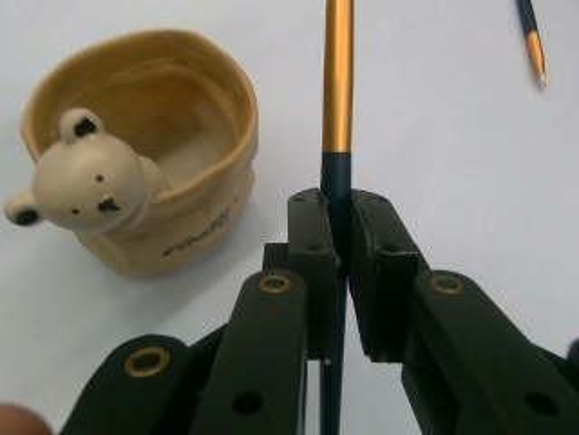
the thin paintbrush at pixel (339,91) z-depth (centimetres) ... 8.6
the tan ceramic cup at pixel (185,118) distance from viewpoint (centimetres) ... 19.1
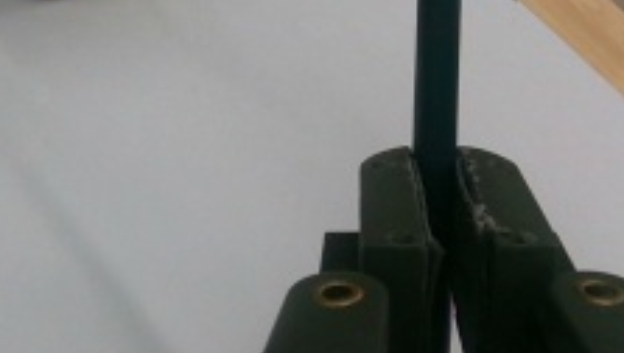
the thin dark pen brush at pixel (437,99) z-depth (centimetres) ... 9.0
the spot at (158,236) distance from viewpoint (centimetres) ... 22.2
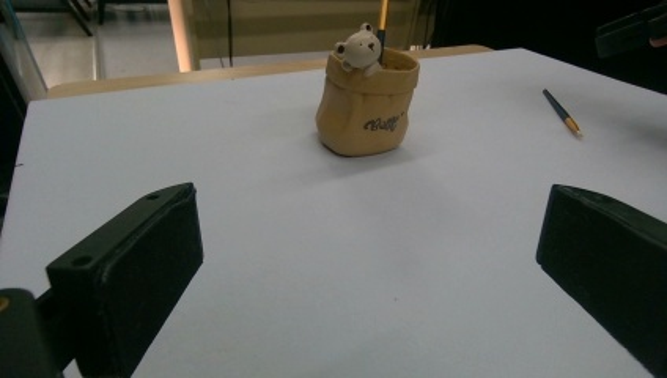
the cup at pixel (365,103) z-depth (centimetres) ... 27.2
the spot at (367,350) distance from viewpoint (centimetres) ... 16.6
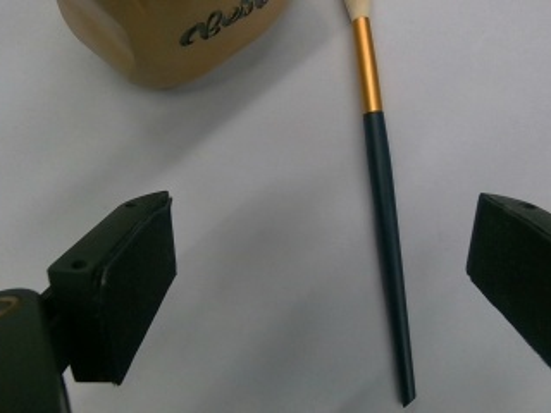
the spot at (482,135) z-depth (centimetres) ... 14.1
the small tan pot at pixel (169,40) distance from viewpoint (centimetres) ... 10.8
